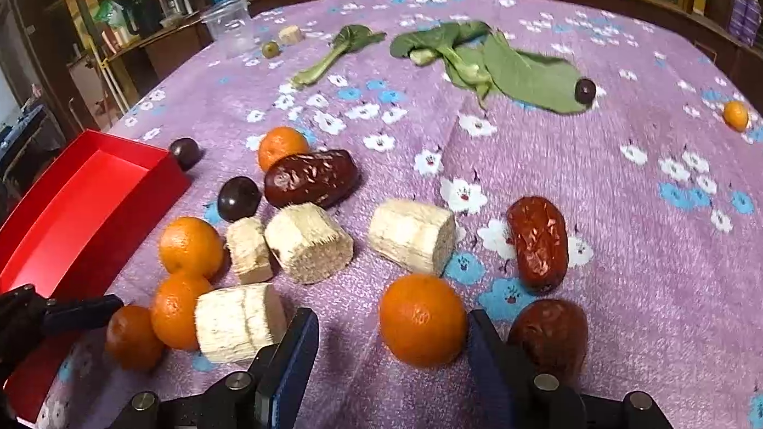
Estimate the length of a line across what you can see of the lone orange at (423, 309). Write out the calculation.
Actual span ≈ 3.3 cm
Edge pixels: (423, 274), (423, 368)
Span in pixels = 368 - 274 = 94 px
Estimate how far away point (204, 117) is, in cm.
29.4
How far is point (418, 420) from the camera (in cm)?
10.9
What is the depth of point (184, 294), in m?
0.12
